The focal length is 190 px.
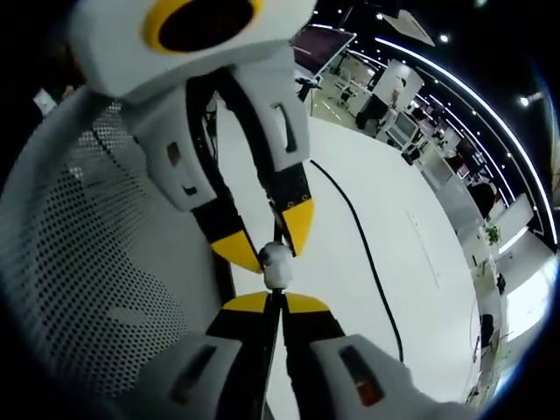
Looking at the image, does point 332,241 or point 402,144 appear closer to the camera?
point 332,241

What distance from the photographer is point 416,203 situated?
0.61 metres

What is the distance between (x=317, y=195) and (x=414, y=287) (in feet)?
1.14

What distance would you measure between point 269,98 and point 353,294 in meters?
0.32

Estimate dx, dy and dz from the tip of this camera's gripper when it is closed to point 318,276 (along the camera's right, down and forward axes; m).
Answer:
(0.059, 0.043, 0.157)

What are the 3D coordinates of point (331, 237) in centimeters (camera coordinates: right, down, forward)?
(9.7, 4.8, 33.9)

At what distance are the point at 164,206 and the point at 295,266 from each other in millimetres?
227

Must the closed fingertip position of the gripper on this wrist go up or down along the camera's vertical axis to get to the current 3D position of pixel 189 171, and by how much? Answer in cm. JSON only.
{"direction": "up", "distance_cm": 8.0}

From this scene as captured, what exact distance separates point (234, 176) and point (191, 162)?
0.28 m

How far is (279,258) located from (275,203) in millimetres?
36

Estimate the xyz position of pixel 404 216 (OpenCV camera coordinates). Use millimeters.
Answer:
(407, 14, 504)

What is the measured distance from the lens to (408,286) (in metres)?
0.34

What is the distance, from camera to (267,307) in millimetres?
88

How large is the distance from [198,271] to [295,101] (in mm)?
230

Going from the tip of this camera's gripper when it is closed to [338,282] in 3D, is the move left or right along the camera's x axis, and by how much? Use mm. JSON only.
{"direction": "right", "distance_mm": 96}

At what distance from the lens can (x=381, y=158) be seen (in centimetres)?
69.5

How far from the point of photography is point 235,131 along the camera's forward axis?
1.383 feet

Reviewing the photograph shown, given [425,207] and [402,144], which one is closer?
[425,207]

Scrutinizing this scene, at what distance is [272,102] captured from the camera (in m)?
0.07

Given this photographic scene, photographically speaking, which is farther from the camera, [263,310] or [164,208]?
[164,208]

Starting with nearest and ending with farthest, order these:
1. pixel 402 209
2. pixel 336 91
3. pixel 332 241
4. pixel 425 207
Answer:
pixel 332 241 < pixel 402 209 < pixel 425 207 < pixel 336 91

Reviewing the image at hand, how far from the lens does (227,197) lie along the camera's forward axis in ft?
0.31

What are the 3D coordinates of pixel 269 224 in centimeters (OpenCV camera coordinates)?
(-1.6, 2.0, 30.6)

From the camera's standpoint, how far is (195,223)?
260 mm

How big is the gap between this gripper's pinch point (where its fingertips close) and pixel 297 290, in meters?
0.14

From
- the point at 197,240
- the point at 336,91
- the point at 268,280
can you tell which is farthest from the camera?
the point at 336,91

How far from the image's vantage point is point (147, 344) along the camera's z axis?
0.14 metres
